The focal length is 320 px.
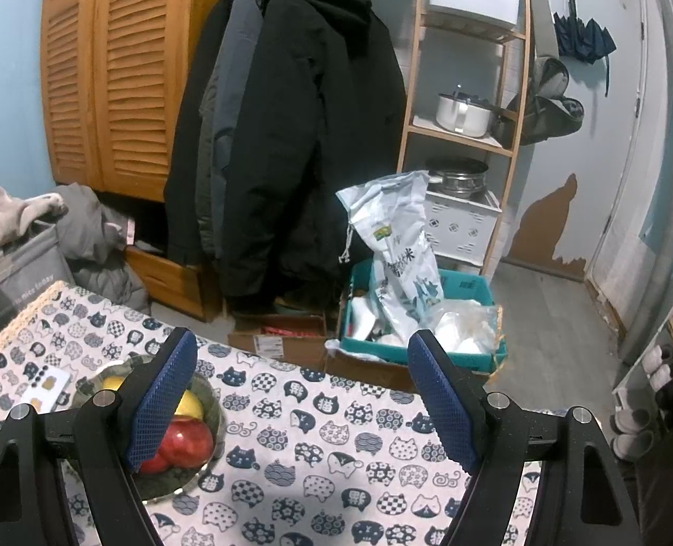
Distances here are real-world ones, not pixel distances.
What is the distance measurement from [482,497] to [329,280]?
70.7 cm

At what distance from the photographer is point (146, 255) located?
940mm

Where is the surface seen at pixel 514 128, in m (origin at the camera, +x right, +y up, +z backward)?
(0.475, 0.360, -0.689)

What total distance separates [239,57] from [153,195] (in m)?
0.480

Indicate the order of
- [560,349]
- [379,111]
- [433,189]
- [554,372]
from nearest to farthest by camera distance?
[379,111] < [433,189] < [554,372] < [560,349]

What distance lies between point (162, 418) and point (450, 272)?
801mm

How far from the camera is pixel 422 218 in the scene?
2.273 ft

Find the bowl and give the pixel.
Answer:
[204, 469]

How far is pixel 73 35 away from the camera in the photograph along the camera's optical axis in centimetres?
54.3

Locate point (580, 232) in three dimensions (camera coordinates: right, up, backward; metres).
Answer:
(1.389, 0.194, -1.438)

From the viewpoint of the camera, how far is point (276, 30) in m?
0.493

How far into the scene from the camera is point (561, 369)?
40.71 inches

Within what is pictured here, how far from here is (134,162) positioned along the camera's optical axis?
29.76 inches

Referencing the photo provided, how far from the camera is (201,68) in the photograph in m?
0.562

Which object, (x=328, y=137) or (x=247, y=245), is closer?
(x=328, y=137)

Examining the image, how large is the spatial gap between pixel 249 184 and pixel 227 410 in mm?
402

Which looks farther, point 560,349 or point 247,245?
point 560,349

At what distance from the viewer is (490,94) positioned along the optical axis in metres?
0.850
